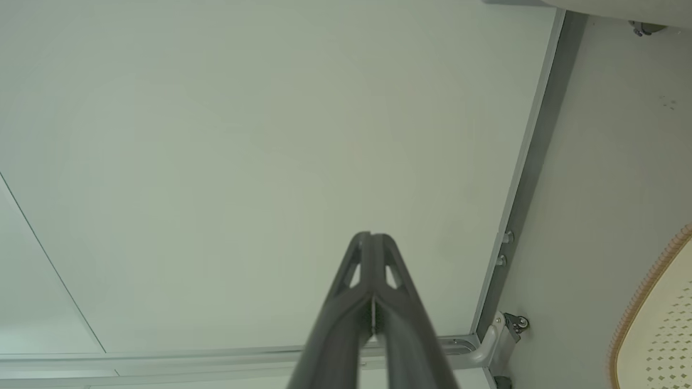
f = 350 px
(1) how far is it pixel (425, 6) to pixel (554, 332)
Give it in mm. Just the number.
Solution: 763
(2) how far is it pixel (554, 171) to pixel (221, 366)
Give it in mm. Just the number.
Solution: 1056
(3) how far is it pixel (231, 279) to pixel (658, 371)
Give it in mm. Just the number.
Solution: 890
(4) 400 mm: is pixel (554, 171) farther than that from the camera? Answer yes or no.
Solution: Yes.
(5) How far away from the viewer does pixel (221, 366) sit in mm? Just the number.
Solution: 1032
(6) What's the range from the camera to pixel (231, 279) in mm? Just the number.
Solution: 943
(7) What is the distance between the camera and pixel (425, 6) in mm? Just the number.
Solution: 649
